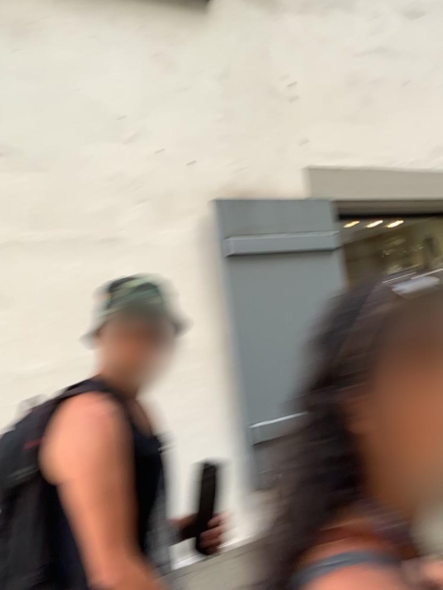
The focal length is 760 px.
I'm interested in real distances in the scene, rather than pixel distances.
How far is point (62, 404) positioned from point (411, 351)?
1059 millimetres

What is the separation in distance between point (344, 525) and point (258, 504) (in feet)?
0.33

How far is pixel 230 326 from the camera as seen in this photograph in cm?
314

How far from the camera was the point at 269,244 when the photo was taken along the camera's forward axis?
327cm

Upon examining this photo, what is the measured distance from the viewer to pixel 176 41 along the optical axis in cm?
324

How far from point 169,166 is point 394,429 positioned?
2.45m

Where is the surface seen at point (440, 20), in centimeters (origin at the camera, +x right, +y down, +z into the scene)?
(127, -159, 437)

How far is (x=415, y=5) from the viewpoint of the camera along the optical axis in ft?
13.9

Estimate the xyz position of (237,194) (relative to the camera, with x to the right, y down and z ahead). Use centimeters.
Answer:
(7, -44, 330)

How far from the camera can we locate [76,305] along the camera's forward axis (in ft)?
9.32

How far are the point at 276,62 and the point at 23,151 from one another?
1.38 metres

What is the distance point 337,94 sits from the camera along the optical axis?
3.76 metres

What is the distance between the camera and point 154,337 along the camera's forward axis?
1.81 m

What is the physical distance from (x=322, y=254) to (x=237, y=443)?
38.0 inches

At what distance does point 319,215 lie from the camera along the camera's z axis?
11.4 feet

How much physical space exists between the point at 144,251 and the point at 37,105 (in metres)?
0.69

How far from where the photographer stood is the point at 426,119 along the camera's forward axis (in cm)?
414

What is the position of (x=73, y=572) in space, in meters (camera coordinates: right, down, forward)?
(-0.31, 0.58, 1.63)
